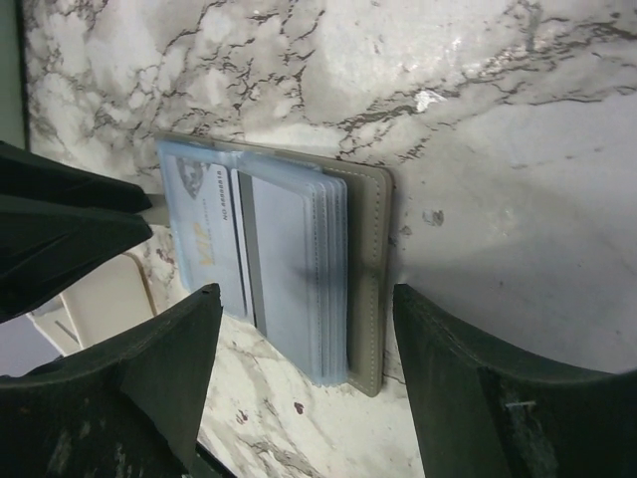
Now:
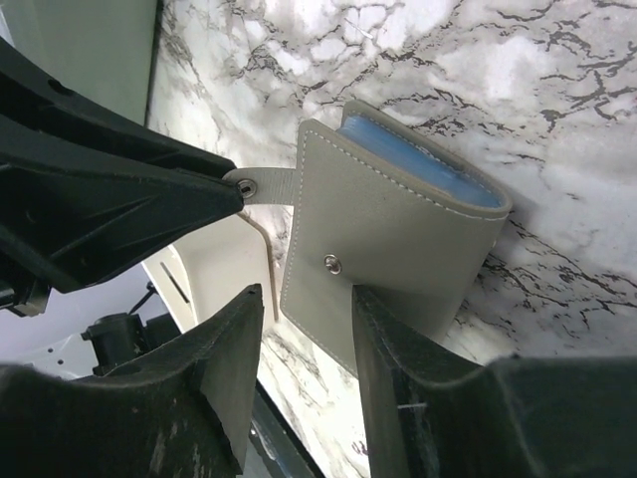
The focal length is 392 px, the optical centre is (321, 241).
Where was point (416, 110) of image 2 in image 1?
[187, 124]
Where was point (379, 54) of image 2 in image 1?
[162, 95]
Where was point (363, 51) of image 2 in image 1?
[154, 95]
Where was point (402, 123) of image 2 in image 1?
[184, 135]
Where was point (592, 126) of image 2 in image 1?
[251, 107]
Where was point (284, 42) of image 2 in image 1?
[112, 102]
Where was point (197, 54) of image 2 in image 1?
[60, 127]
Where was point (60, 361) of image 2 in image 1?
out of view
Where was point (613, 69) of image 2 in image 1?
[247, 76]
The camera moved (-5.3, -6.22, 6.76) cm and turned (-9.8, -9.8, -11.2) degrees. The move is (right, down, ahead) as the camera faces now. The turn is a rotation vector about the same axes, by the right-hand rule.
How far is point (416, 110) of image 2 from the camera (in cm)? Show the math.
Match in image 1: (187, 124)
Lens distortion: small
With the camera's turn undone = (187, 124) rotated by (9.8, 9.8, 11.2) degrees = (284, 34)
Disparity in x = 284 - 416 = -132 px
Pixels from centre = 284 - 321 = -37 px
Depth = (focal length * move right - pixels from centre * move ahead) / disparity = (392 * (-5.3) - (-37) * 6.76) / (-132) = (-2077.6 - (-250.12)) / (-132) = -1827.48 / (-132) = 13.8 cm
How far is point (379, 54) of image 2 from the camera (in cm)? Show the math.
Match in image 1: (162, 95)
Lens distortion: small
With the camera's turn undone = (162, 95) rotated by (9.8, 9.8, 11.2) degrees = (264, -1)
Disparity in x = 264 - 379 = -115 px
Pixels from centre = 264 - 321 = -57 px
Depth = (focal length * move right - pixels from centre * move ahead) / disparity = (392 * (-5.3) - (-57) * 6.76) / (-115) = (-2077.6 - (-385.32)) / (-115) = -1692.28 / (-115) = 14.7 cm
